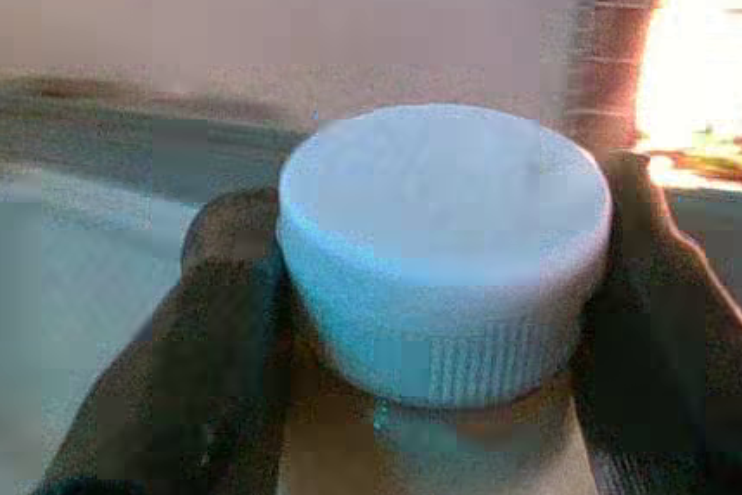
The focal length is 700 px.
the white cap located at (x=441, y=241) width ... 3.2 cm
